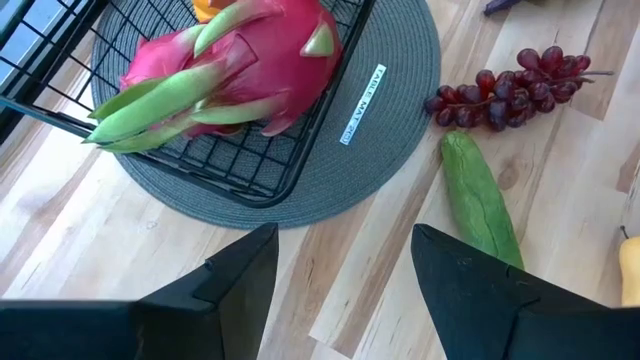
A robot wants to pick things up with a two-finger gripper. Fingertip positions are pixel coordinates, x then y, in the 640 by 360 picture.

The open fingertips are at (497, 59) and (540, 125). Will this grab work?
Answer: Yes

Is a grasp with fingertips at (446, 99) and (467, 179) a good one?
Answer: No

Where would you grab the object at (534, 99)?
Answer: [[468, 75], [551, 115]]

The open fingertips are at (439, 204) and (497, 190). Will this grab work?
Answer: Yes

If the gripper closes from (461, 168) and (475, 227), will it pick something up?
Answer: No

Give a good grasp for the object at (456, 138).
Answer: [[430, 215], [510, 195]]

